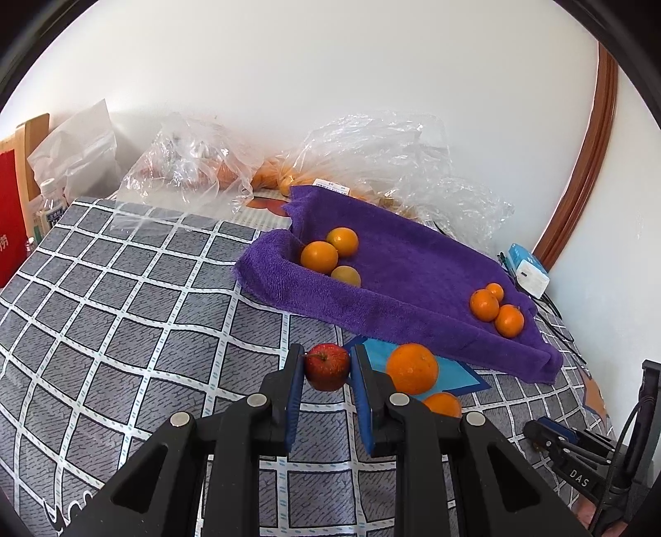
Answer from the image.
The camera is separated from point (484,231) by 433 mm.
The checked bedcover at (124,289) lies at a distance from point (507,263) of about 714 mm.
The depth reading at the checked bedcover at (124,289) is 153 mm.
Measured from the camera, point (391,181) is 409 mm away.
